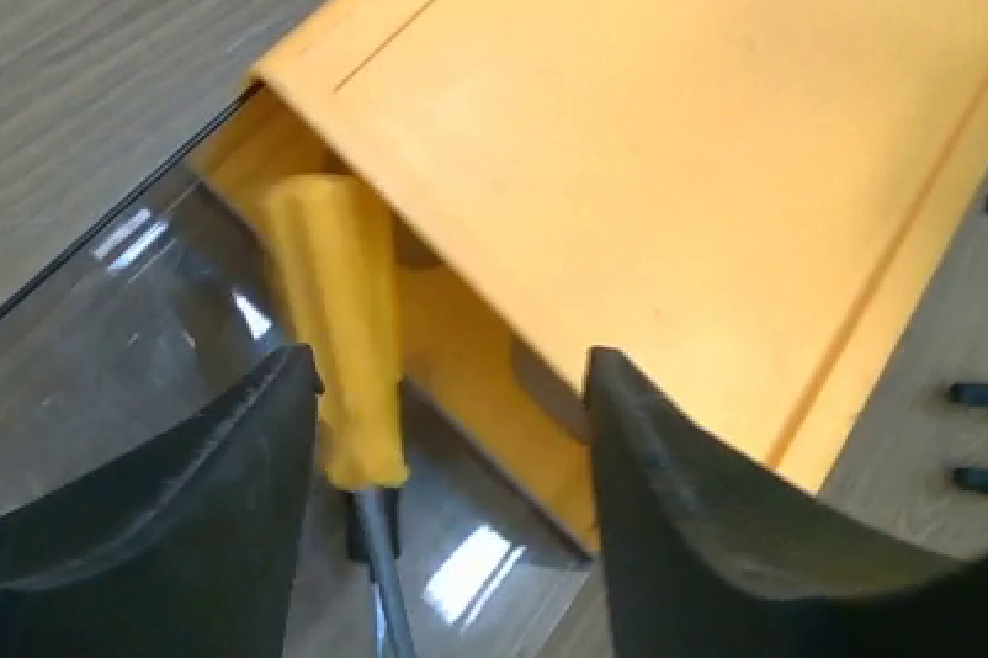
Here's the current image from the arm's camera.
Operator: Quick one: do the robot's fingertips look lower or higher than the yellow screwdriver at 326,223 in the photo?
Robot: lower
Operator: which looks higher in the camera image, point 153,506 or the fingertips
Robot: the fingertips
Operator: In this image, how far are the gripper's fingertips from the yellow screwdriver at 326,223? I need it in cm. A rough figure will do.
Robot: 7
